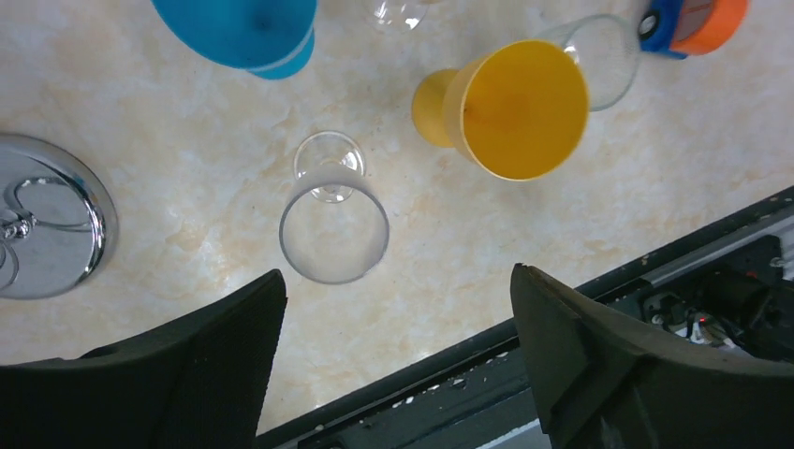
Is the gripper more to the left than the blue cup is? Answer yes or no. no
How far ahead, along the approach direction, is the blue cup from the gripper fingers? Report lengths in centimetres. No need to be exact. ~15 centimetres
